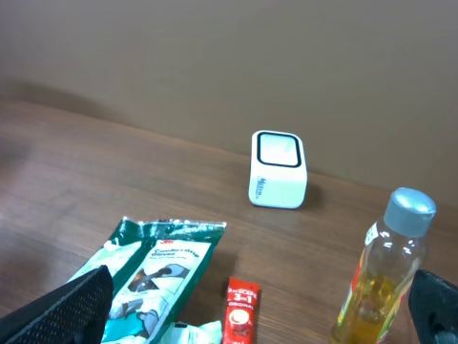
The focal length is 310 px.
How far apart are the fingertips and the red stick packet?
(A) 23.5 cm
(B) 8.4 cm
(C) 14.0 cm
A
